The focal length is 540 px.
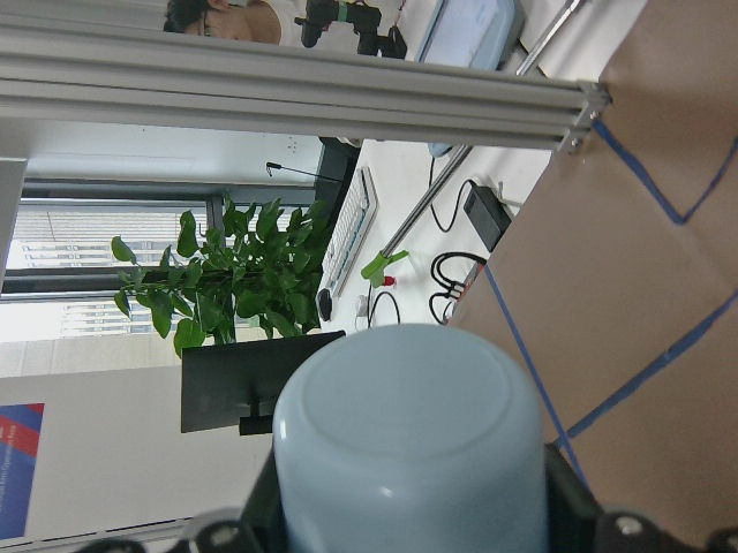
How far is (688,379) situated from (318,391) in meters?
0.417

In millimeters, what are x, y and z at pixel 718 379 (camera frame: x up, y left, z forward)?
(-79, -265, 407)

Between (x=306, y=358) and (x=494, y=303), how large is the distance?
0.540 meters

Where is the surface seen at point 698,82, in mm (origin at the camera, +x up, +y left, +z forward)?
(152, -255, 416)

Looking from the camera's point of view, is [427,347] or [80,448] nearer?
[427,347]

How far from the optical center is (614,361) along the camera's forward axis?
505mm

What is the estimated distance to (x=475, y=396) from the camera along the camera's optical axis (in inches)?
4.35

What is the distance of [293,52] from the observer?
1.329 feet

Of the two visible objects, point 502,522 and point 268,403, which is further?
point 268,403

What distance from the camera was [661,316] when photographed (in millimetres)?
454

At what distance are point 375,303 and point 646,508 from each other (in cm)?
88.2

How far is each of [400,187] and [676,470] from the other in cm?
80.7

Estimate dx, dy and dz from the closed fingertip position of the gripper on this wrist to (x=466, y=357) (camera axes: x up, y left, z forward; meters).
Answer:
(0.039, -0.010, -0.038)

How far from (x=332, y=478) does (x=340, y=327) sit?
1502 millimetres

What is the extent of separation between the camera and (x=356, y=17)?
3.484 feet

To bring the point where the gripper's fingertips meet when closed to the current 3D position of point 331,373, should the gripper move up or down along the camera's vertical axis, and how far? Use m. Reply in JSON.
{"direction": "up", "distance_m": 0.036}

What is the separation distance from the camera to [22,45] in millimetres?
339

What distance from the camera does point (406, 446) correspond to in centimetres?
9.9

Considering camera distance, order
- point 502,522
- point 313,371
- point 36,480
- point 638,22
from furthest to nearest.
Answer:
point 36,480 > point 638,22 > point 313,371 > point 502,522

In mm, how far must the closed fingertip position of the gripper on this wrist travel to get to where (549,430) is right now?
487

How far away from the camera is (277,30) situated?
57.52 inches

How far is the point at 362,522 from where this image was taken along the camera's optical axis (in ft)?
0.313

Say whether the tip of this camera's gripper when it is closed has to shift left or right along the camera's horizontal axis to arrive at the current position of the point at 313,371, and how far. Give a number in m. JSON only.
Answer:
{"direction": "left", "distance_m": 0.025}

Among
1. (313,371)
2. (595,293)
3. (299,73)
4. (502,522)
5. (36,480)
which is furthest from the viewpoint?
(36,480)

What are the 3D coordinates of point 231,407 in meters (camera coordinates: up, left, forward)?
(-0.302, 0.324, 1.239)

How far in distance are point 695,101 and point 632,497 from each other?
1.134 feet

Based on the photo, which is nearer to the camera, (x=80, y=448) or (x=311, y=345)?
(x=311, y=345)
